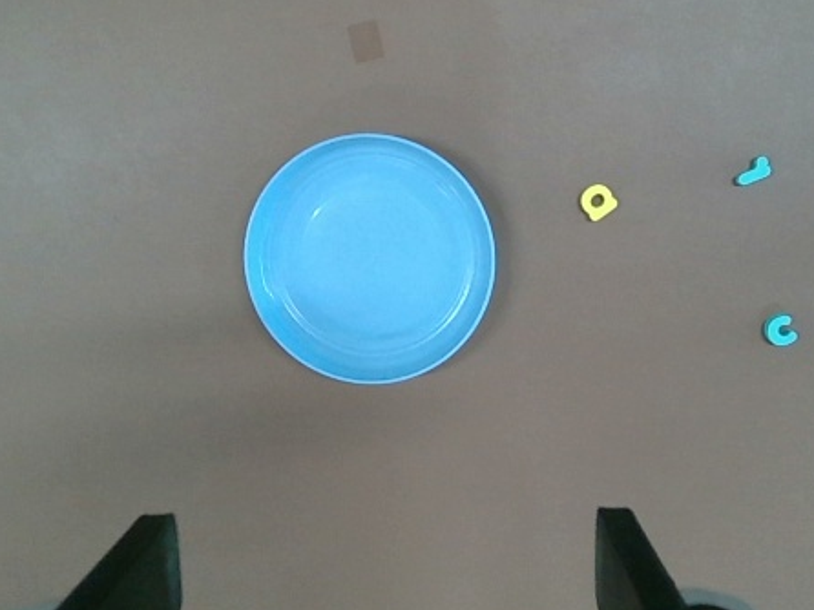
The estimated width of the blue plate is 19.5 centimeters.
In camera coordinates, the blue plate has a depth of 56.7 centimeters.
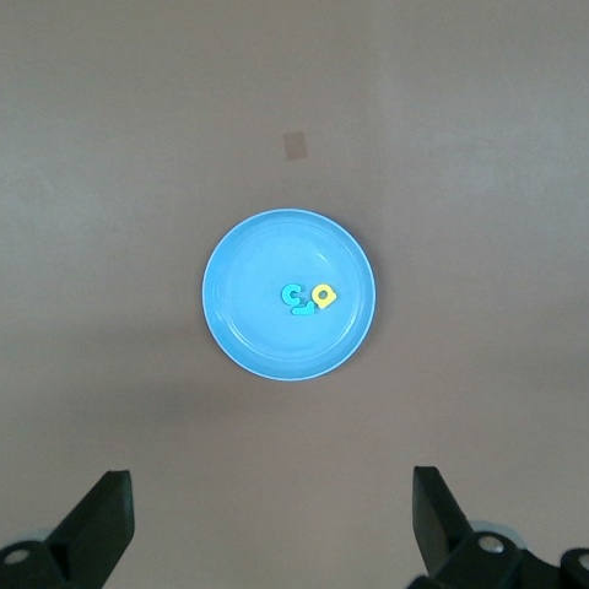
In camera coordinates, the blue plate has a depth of 55.6 centimeters.
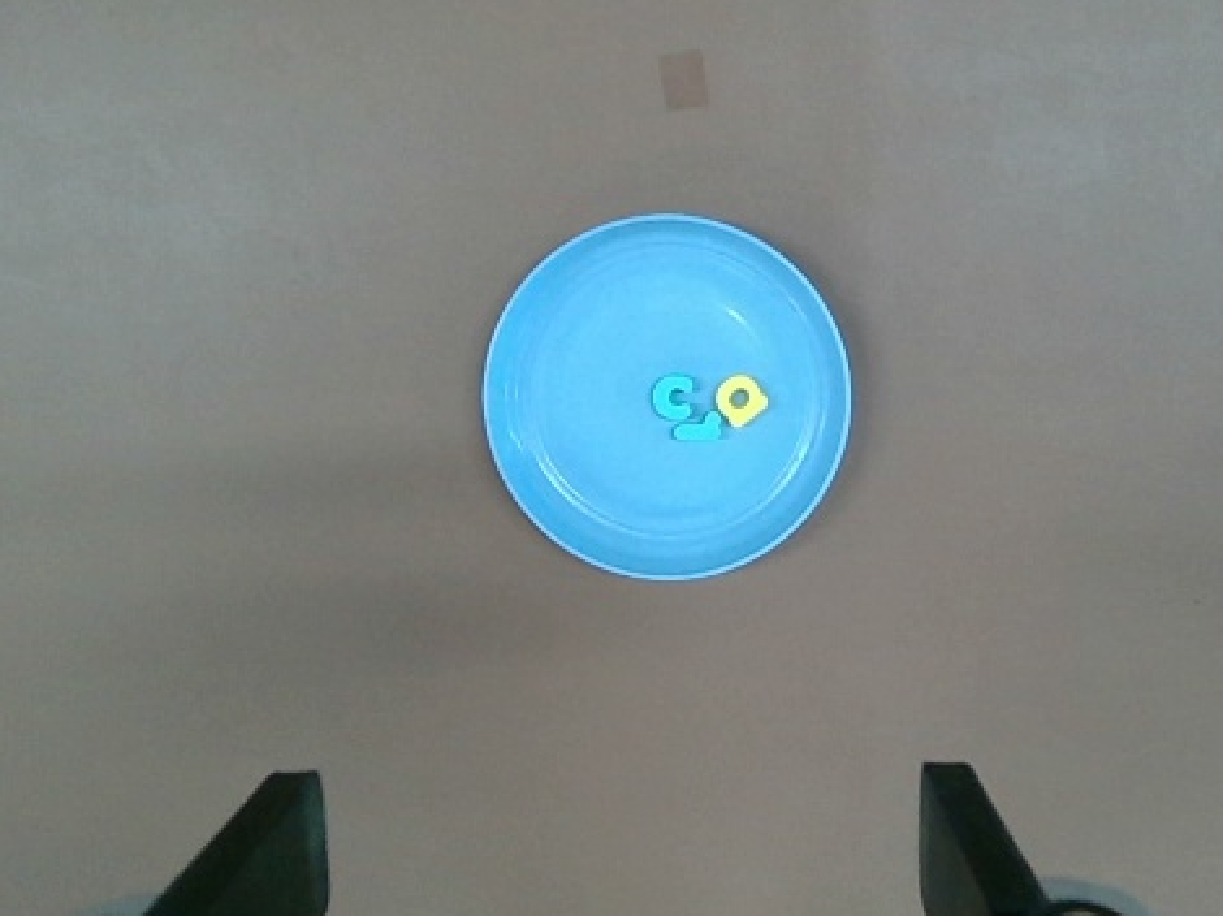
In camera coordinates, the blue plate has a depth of 55.2 centimeters.
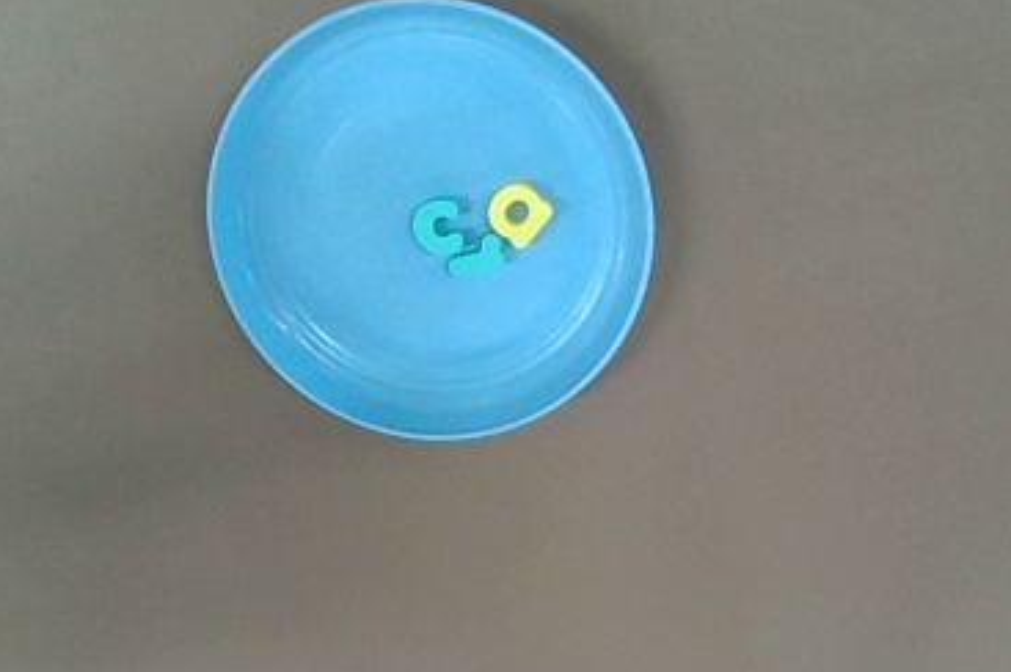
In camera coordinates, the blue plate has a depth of 50.1 centimeters.
